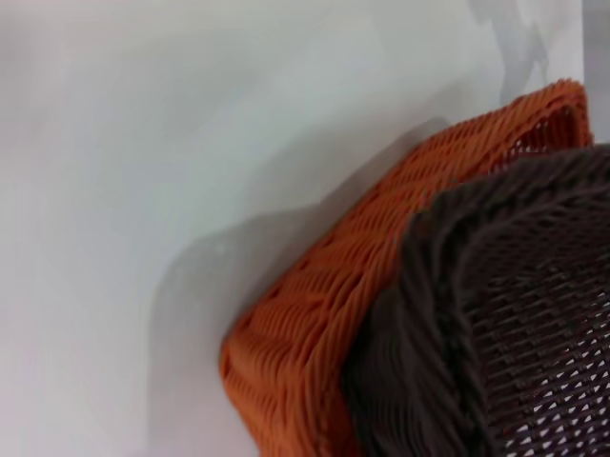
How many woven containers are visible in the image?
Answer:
Two woven containers are visible.
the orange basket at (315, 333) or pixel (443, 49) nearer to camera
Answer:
The orange basket at (315, 333) is closer.
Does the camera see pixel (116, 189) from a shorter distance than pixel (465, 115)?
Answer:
yes
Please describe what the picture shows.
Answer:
The picture shows a dark brown woven basket in front of an orange woven one, both resting on a pale, smooth surface.
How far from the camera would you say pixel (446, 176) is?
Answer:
The depth is 11.7 inches.
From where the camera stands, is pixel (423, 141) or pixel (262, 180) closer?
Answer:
Pixel (262, 180), by the look of it.
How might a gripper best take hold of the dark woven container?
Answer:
Pinch its raised rim.
